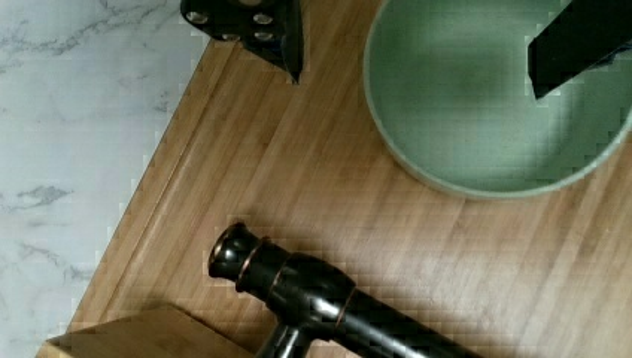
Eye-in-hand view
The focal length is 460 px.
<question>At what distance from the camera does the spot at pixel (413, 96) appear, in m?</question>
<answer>About 0.25 meters.</answer>
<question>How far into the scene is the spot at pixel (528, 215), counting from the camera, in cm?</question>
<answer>I'd estimate 24 centimeters.</answer>
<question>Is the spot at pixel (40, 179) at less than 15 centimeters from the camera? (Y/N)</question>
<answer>N</answer>
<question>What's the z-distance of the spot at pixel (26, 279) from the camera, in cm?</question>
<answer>The depth is 29 centimeters.</answer>
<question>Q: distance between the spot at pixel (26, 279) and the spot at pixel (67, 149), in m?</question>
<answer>Roughly 0.09 meters.</answer>
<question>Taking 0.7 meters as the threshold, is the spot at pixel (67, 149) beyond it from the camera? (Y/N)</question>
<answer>N</answer>
